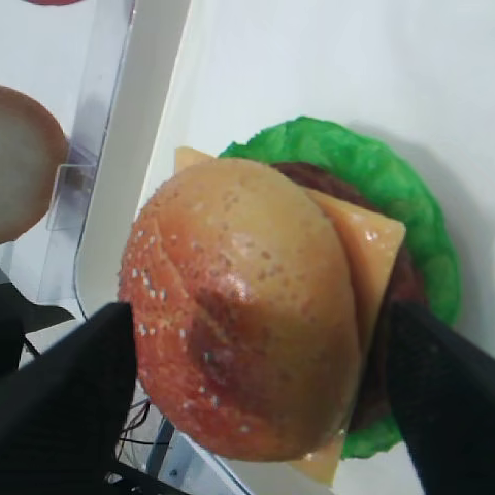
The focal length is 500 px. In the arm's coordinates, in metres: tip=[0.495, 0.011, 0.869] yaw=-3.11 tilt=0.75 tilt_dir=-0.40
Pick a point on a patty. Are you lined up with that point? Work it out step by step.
Patty: pixel (406, 283)
Where the gripper would land if lowered vertically: (265, 333)
Offset right in the image ~ 0.014 m
Offset up in the image ~ 0.008 m
Image right, in the arm's axes = (cos(yaw), sin(yaw)) = (cos(-3.11), sin(-3.11)) = (-1.000, -0.032)
Image up, in the arm's axes = (-sin(yaw), cos(yaw)) = (0.032, -1.000)
Move = offset right * image right + offset up * image up = 0.014 * (-1.000, -0.032) + 0.008 * (0.032, -1.000) = (-0.014, -0.008) m
New position = tip + move = (0.495, 0.011) + (-0.014, -0.008) = (0.481, 0.003) m
Length of the move = sqrt((-0.014)**2 + (-0.008)**2) = 0.016 m
Lined up (within 0.02 m)? 0.016 < 0.02, so yes
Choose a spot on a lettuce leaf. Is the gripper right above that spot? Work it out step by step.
Lettuce leaf: pixel (358, 159)
Where the gripper would land if lowered vertically: (265, 333)
Offset right in the image ~ -0.010 m (as if seen from straight overhead; perspective puts the point's pixel right of the landing spot)
Offset up in the image ~ 0.046 m
Image right, in the arm's axes = (cos(yaw), sin(yaw)) = (cos(-3.11), sin(-3.11)) = (-1.000, -0.032)
Image up, in the arm's axes = (-sin(yaw), cos(yaw)) = (0.032, -1.000)
Move = offset right * image right + offset up * image up = -0.010 * (-1.000, -0.032) + 0.046 * (0.032, -1.000) = (0.011, -0.046) m
New position = tip + move = (0.495, 0.011) + (0.011, -0.046) = (0.506, -0.035) m
Length of the move = sqrt(0.011**2 + (-0.046)**2) = 0.047 m
Lined up (within 0.02 m)? 0.047 >= 0.02, so no
